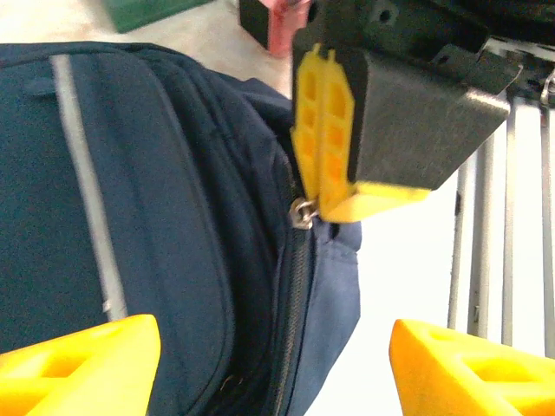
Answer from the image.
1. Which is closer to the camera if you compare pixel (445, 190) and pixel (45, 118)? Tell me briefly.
pixel (45, 118)
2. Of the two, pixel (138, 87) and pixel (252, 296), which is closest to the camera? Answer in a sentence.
Pretty sure it's pixel (252, 296).
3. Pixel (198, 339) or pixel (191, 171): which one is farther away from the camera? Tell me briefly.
Farther: pixel (191, 171)
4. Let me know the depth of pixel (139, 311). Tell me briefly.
Close to 6.5 in.
